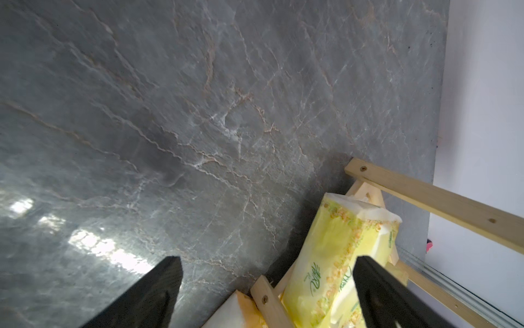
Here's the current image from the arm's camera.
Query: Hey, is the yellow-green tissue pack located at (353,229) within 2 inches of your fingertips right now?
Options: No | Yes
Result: No
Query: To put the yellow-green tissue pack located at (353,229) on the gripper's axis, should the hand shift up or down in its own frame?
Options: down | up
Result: down
